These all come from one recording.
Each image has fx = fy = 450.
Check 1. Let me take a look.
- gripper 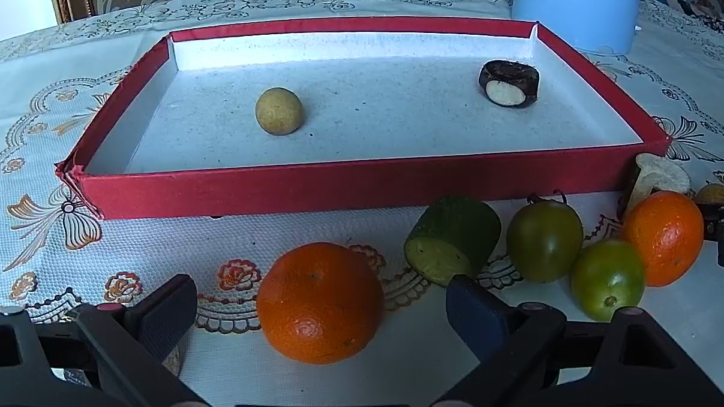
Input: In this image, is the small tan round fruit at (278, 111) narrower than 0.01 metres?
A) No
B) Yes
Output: A) No
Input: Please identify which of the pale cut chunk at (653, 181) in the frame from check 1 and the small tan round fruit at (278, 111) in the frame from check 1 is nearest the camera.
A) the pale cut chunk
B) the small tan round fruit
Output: A) the pale cut chunk
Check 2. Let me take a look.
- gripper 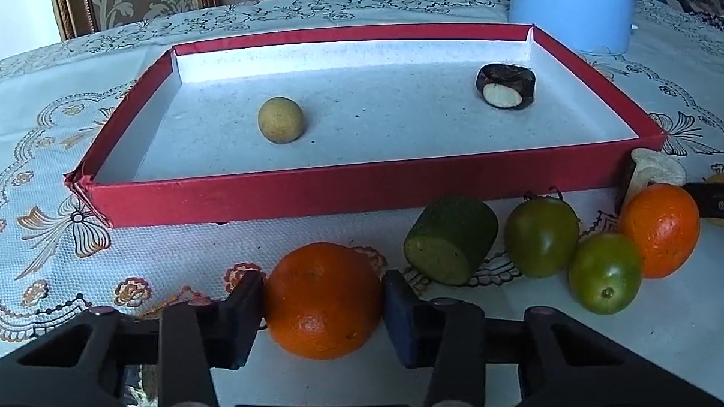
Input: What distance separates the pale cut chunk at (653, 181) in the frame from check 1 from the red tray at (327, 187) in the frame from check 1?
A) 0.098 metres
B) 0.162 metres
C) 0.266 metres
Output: B) 0.162 metres
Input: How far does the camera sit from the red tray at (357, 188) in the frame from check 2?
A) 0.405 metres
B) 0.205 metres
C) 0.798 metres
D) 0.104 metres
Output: B) 0.205 metres
